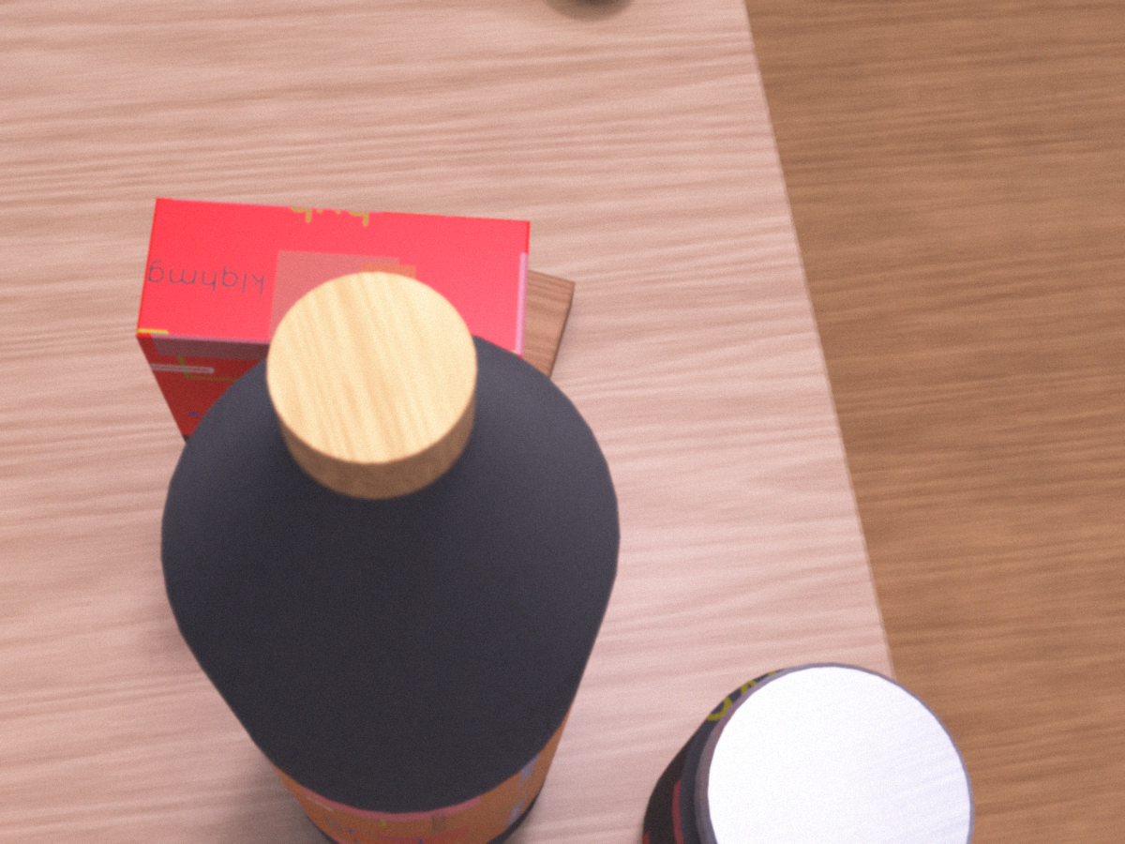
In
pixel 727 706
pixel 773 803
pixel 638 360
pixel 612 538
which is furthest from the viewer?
pixel 638 360

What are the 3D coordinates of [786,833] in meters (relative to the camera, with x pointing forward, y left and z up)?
(0.395, -0.057, -0.106)

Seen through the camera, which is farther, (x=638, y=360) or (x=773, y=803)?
(x=638, y=360)

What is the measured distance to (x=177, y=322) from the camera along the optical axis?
368mm

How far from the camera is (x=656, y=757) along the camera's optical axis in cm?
51.5

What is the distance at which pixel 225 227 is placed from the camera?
37.8cm

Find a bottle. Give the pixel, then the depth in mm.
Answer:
(394, 564), 247 mm

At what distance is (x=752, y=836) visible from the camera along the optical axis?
0.394m

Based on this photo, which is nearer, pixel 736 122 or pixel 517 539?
pixel 517 539

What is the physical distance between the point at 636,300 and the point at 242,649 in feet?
1.073

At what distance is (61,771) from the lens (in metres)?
0.501

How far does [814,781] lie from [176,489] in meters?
0.195

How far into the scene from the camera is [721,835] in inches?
15.51

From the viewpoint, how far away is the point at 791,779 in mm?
400

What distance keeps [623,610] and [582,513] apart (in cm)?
25.5

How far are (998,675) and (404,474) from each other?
1.080 meters

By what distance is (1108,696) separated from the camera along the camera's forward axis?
4.005 feet

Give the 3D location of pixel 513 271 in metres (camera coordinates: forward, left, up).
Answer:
(0.379, 0.012, 0.037)
